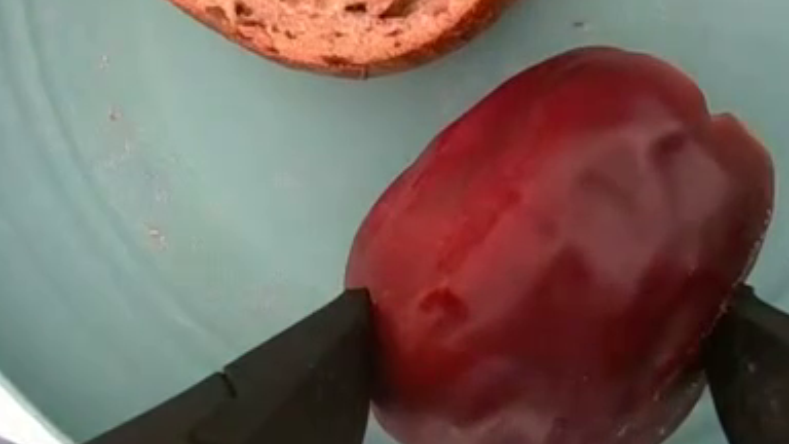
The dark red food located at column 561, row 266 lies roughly 2.0 centimetres from the fingertips.
